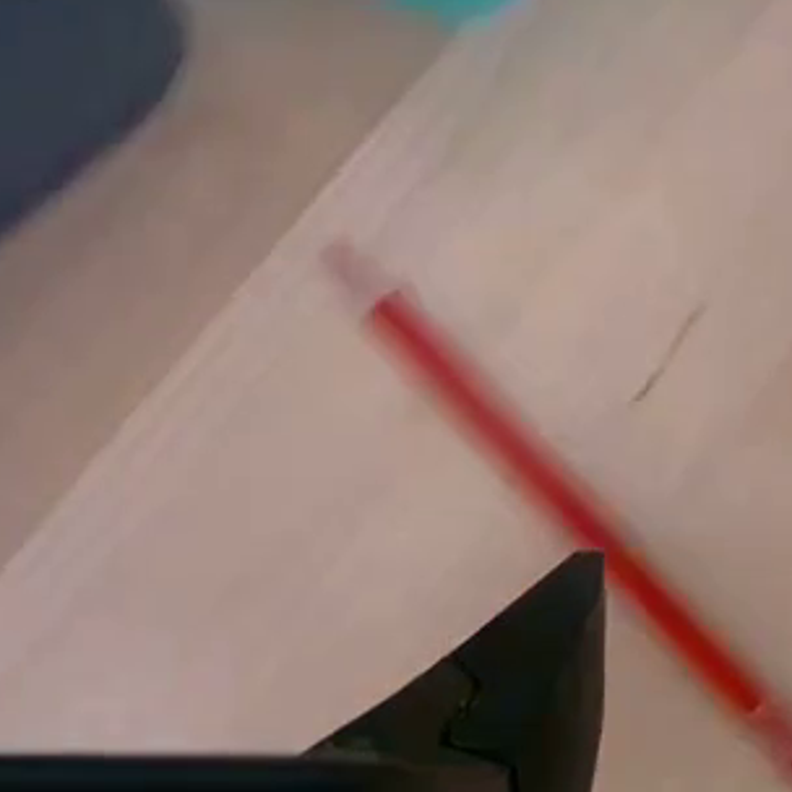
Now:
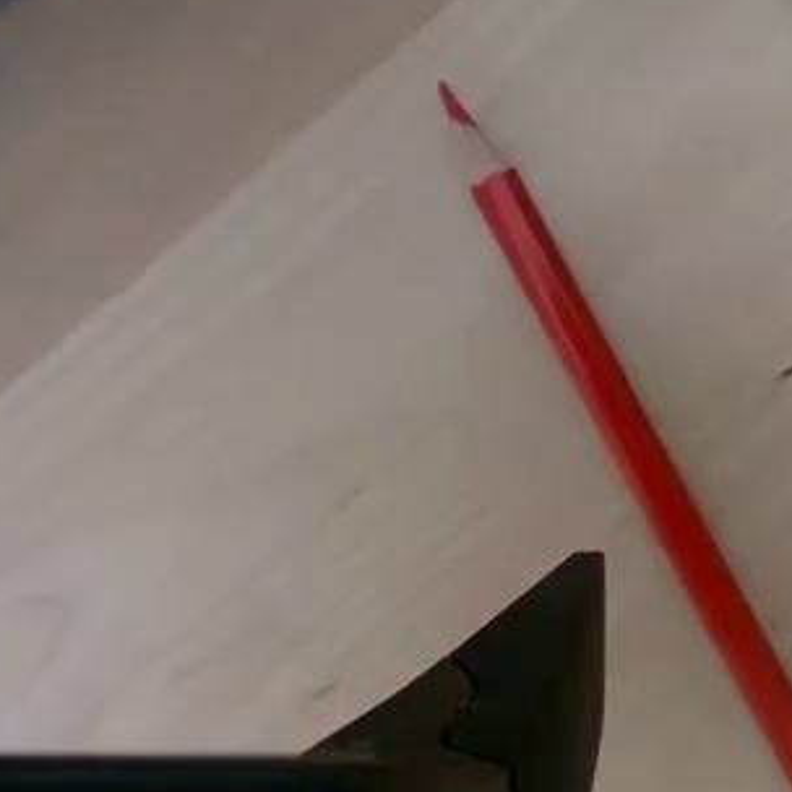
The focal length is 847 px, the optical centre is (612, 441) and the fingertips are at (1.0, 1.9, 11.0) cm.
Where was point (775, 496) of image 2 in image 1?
[660, 488]
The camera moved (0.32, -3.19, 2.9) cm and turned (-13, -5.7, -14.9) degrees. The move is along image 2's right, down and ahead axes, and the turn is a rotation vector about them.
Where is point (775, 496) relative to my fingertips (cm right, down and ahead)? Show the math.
Match in image 1: (660, 488)
Lens distortion: small
Corrected for the turn = (660, 488) rotated by (13, 5.7, 14.9) degrees = (757, 318)
Shift in y = 318 − 496 = -178 px
Pixels from centre = 318 − 441 = -123 px
Depth = (focal length × move down − pixels from centre × move ahead) ÷ shift = (847 × (-3.19) − (-123) × 2.9) ÷ (-178) = (-2701.93 − (-356.7)) ÷ (-178) = -2345.23 ÷ (-178) = 13.2 cm
Right of the camera = (x − centre x) × depth ÷ focal length = (775 − 612) × 13.2 ÷ 847 = 2.5 cm
Down from the camera = (y − centre y) × depth ÷ focal length = (496 − 441) × 13.2 ÷ 847 = 0.9 cm
From the fingertips = (right, down, depth) − fingertips = (2.5, 0.9, 13.2) − (1.0, 1.9, 11.0) = (1.5, -1.0, 2.2) cm
Would the fingertips close on that exact spot? no
